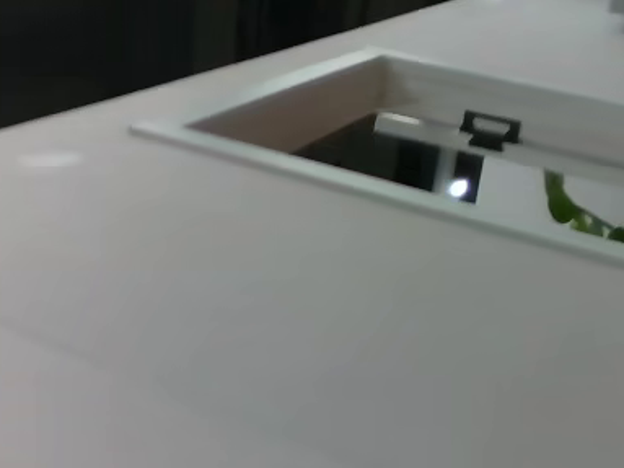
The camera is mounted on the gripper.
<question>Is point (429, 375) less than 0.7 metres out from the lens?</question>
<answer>No</answer>
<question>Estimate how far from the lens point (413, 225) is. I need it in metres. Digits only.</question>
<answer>1.283</answer>
